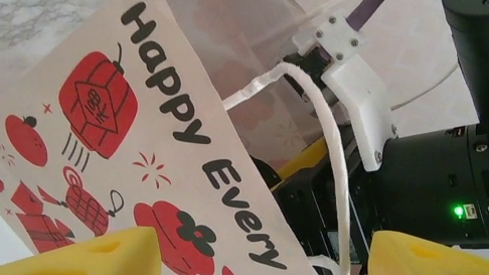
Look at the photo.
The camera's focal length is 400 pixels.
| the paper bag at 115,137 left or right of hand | left |
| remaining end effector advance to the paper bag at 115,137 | 0.101 m |
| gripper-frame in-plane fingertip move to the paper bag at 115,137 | 0.077 m to the left, 0.030 m down |
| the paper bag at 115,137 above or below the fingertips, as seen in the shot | above |
